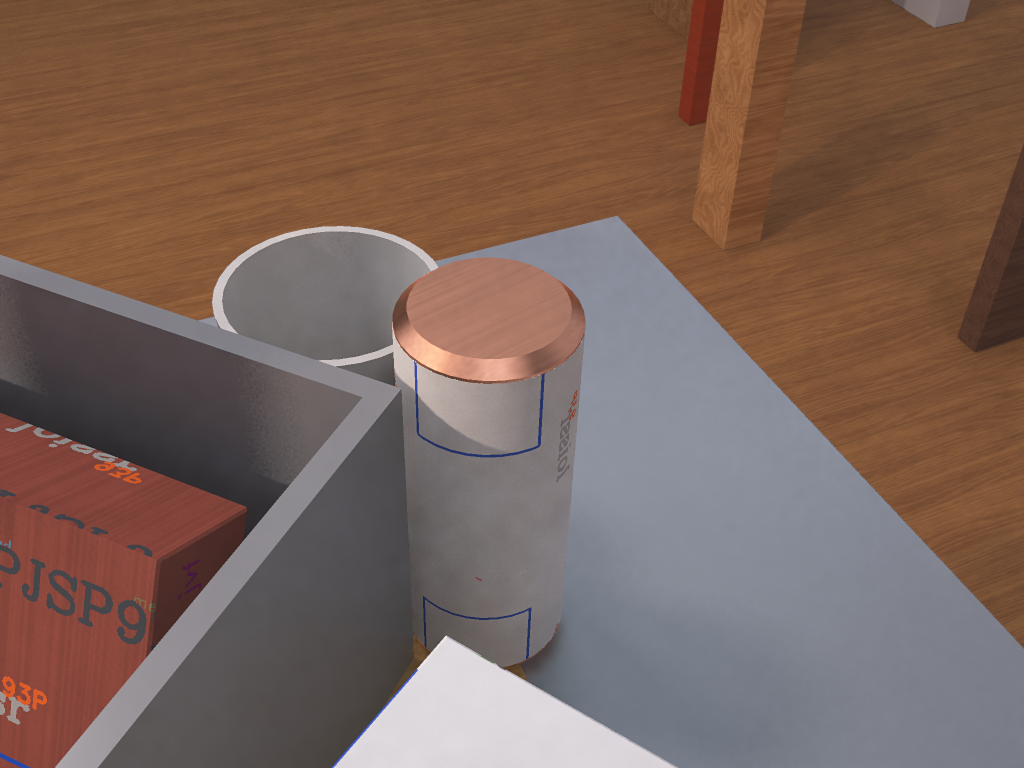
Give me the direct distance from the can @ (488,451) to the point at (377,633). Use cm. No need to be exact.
7

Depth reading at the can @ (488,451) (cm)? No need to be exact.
33

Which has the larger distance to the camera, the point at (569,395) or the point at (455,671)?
point at (569,395)

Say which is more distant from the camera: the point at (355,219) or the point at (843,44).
point at (843,44)

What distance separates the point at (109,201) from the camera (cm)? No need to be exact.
182

